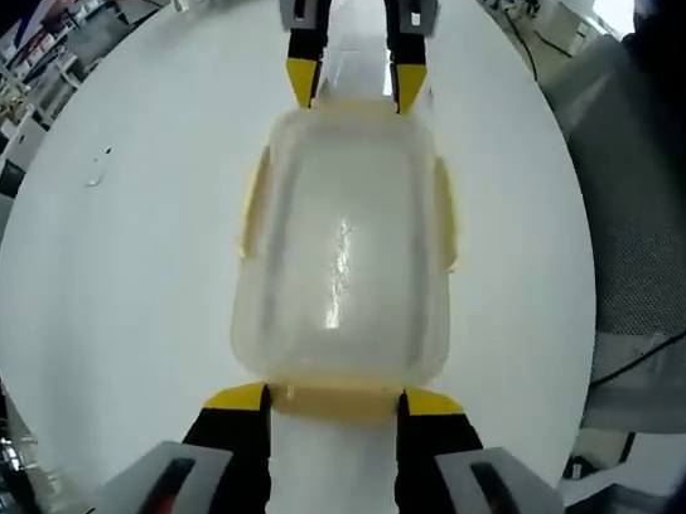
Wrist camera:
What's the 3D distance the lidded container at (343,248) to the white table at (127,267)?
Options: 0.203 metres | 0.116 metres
0.203 metres

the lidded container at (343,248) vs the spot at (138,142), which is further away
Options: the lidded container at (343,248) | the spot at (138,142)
the spot at (138,142)

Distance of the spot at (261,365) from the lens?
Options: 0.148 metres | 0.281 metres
0.148 metres

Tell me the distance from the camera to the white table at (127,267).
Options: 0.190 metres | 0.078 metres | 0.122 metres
0.190 metres

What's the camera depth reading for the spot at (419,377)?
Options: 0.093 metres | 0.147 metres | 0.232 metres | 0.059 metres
0.147 metres

